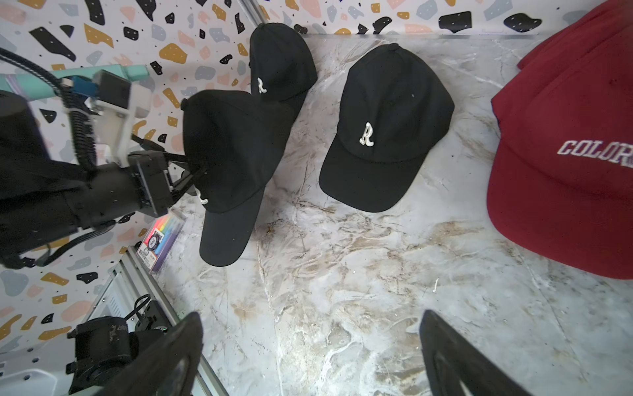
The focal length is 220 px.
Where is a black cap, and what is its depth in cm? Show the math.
Pixel: (396, 102)
Edges: (339, 115), (435, 143)
Span in pixels = sqrt((435 - 339)^2 + (143 - 115)^2) = 100 px
Real span ≈ 16.9 cm
Distance from the camera = focal length * real span / span in pixels = 220 * 16.9 / 100 = 37.2 cm
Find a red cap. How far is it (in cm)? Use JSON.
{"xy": [561, 178], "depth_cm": 24.5}
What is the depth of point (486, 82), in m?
0.36
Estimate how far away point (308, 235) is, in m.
0.40
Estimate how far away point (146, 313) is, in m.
0.49
